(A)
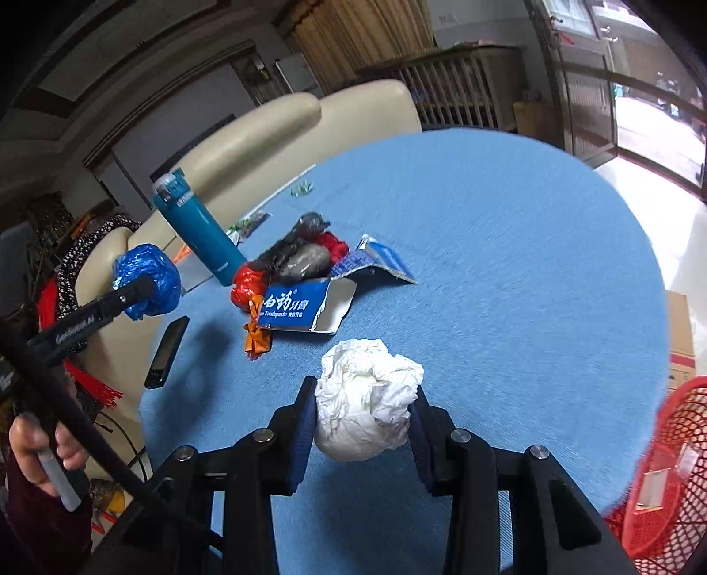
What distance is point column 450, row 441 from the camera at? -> 0.072 m
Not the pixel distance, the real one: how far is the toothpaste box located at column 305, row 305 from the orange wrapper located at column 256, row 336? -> 0.074 m
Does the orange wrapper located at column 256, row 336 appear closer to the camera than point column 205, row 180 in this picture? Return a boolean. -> true
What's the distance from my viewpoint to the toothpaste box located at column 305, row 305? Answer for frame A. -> 0.251 m
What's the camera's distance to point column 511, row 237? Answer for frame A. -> 0.256 m
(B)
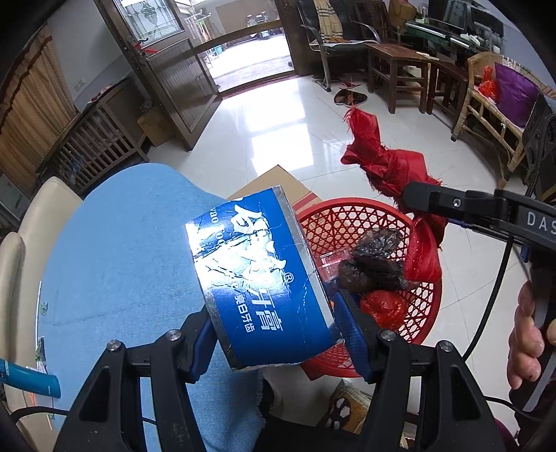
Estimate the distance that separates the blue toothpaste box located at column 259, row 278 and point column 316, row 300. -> 0.029 m
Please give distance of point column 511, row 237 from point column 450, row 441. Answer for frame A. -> 0.261 m
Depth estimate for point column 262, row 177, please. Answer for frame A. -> 0.691 m
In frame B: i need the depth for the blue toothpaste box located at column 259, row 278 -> 0.098 m
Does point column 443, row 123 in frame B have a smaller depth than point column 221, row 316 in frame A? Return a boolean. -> false
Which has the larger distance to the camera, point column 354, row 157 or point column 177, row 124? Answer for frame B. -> point column 177, row 124
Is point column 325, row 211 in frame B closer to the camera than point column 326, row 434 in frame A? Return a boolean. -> false
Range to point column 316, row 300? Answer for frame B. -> 0.095 m
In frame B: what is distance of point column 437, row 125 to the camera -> 1.064 m
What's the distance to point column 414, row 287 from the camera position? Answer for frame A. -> 0.266 m
